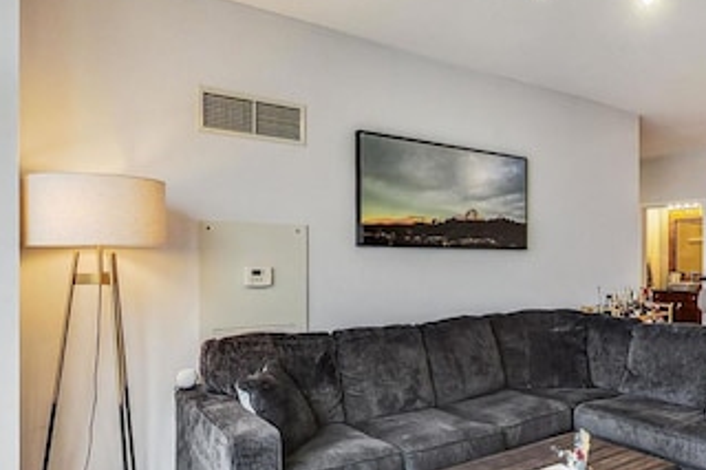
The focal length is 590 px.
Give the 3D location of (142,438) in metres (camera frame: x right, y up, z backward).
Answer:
(-1.00, -1.01, -3.10)

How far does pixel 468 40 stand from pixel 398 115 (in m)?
0.65

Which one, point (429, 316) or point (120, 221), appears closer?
point (120, 221)

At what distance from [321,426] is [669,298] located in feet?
19.0

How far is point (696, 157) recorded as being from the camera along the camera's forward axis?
6.75m

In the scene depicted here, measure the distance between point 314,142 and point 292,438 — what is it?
1.72 metres

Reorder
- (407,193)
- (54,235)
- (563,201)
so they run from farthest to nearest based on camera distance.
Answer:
(563,201)
(407,193)
(54,235)

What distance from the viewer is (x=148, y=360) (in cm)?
312

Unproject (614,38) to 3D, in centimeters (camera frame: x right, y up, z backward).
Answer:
(162, 121, -349)

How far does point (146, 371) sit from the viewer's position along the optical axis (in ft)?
10.2

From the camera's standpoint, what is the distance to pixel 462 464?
8.27 feet

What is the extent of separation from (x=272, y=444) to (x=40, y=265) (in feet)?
4.48

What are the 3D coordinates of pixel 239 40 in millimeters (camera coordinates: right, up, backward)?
(-574, 1039, -3404)

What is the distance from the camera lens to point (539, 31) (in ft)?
11.4

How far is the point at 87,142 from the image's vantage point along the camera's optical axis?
3017 millimetres

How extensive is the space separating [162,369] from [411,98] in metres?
2.23

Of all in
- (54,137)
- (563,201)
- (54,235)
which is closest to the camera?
(54,235)

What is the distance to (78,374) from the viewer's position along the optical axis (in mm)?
2964

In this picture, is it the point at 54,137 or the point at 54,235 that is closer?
the point at 54,235

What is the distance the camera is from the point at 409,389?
3268 millimetres

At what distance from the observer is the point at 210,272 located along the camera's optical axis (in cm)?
326

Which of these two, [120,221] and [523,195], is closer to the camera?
[120,221]

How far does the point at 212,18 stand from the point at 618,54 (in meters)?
2.51
